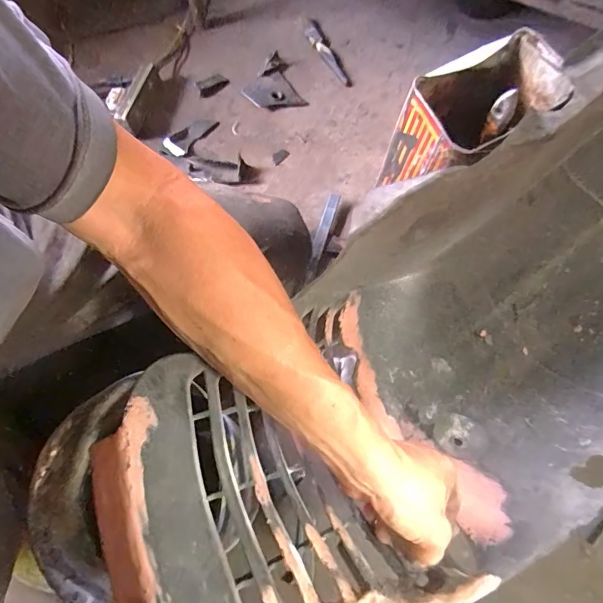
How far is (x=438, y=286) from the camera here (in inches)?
24.23

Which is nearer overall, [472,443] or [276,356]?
[276,356]

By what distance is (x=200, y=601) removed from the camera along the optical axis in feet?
0.856

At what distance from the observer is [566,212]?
63.6 centimetres

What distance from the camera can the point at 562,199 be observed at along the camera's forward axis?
2.086 feet

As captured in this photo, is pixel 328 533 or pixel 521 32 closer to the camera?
pixel 328 533

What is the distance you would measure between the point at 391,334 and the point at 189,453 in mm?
330

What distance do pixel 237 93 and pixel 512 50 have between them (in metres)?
0.426

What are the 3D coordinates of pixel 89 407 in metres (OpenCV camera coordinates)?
(-0.188, 0.094, 0.385)

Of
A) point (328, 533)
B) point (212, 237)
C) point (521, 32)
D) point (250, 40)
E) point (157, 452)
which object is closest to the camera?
point (212, 237)

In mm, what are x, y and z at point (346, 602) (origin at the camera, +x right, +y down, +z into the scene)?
(31, 215, 319)

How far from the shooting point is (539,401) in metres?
0.552

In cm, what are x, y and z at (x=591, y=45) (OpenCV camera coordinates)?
(27.8, -24.7, 42.9)

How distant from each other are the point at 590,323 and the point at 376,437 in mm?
456

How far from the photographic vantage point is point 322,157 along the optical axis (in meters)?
0.701

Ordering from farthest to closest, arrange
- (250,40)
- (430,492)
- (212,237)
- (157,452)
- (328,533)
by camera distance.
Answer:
(250,40)
(328,533)
(430,492)
(157,452)
(212,237)

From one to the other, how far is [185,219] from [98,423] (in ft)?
0.864

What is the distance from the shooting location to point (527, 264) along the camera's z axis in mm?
637

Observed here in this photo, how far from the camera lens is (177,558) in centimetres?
26.6

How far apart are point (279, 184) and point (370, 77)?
0.256 metres

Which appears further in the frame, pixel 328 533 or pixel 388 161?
pixel 388 161

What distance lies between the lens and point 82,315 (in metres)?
0.439

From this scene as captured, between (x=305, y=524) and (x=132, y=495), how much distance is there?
148 mm
